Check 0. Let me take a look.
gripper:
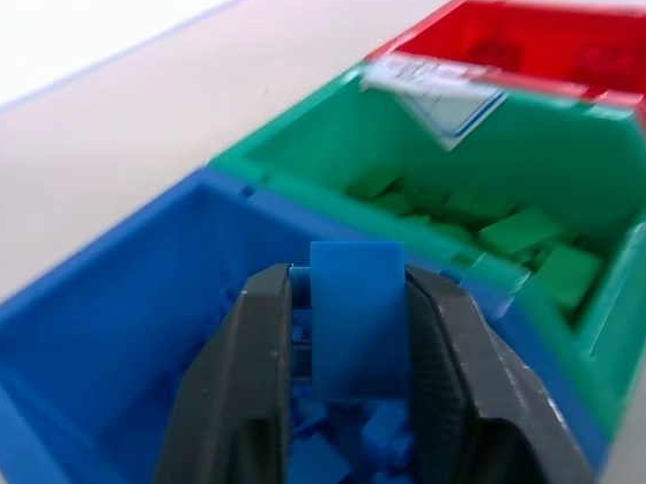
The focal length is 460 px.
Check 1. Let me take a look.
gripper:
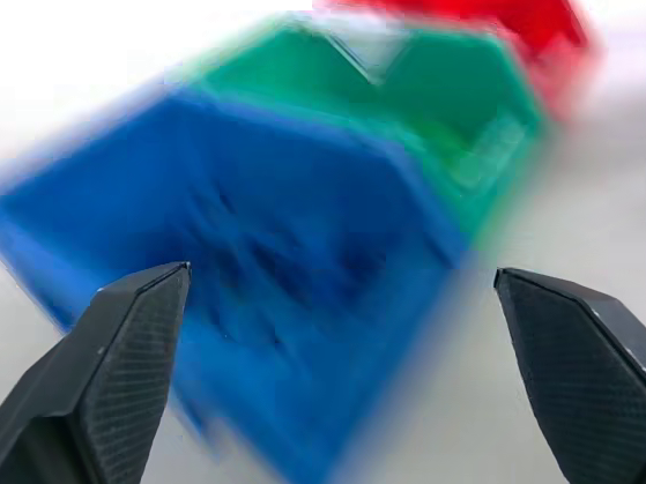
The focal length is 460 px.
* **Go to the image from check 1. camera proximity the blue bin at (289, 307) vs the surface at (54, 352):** The surface at (54, 352).
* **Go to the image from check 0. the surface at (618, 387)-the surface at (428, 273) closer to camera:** The surface at (428, 273).
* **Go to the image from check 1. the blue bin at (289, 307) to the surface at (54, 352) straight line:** 14 cm.
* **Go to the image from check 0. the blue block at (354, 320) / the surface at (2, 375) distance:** 13 cm.
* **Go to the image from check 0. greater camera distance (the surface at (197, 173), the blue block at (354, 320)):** The surface at (197, 173).
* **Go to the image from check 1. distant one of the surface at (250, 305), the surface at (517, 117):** The surface at (517, 117).
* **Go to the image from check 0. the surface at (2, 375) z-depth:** 15 cm.
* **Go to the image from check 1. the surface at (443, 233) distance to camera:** 19 cm.
